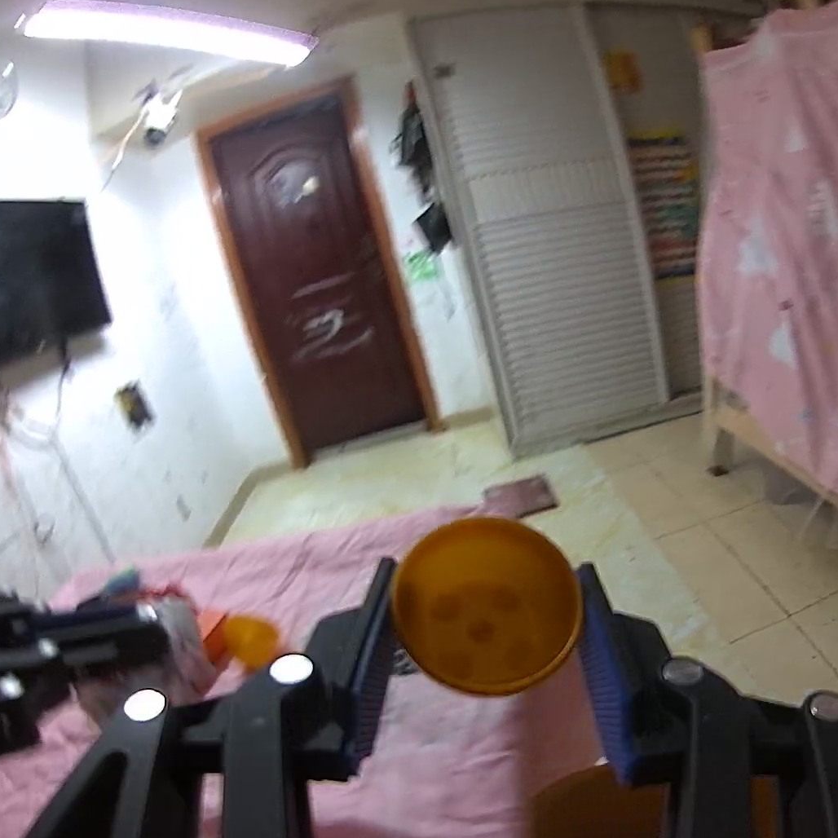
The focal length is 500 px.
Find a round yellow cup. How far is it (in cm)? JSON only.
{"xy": [486, 628], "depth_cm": 10.6}
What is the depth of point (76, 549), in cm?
118.4
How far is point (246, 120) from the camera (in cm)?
199.2
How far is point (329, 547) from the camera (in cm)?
42.1
